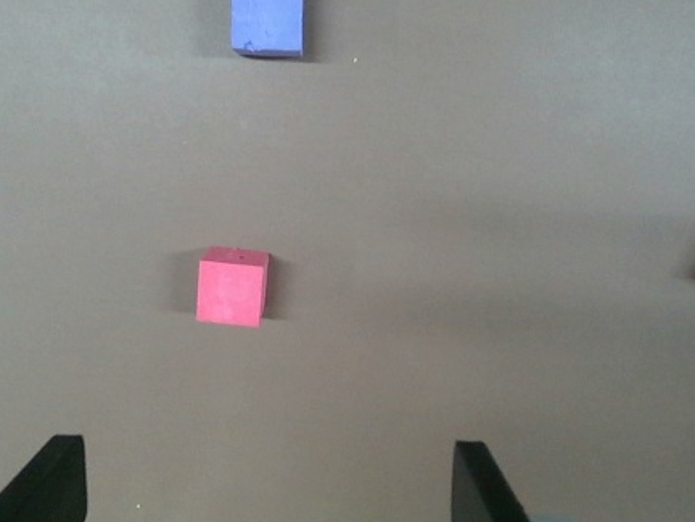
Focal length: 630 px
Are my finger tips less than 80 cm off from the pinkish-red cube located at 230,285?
yes
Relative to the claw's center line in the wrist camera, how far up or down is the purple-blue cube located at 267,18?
In the end effector's frame, the purple-blue cube located at 267,18's up/down displacement from the approach line is 21.9 cm up.
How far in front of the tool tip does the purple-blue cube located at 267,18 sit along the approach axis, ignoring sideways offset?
The forward offset of the purple-blue cube located at 267,18 from the gripper's fingertips along the gripper's axis is 39.0 cm.
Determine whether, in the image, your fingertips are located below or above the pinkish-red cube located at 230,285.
The fingertips appear below the pinkish-red cube located at 230,285 in the image.
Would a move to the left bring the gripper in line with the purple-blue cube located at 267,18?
yes
